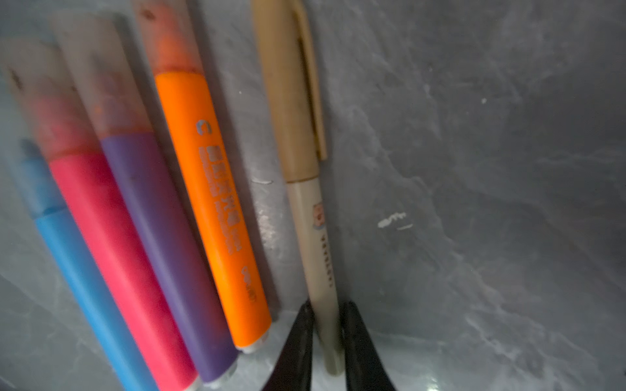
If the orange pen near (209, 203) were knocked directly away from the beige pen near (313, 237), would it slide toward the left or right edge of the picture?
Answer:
Left
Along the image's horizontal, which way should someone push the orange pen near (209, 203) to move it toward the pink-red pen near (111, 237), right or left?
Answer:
Left
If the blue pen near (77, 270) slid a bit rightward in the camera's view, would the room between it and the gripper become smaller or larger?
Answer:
Smaller
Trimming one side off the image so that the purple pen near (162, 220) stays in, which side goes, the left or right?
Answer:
Right
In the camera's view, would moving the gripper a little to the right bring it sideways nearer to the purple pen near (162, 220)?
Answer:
No
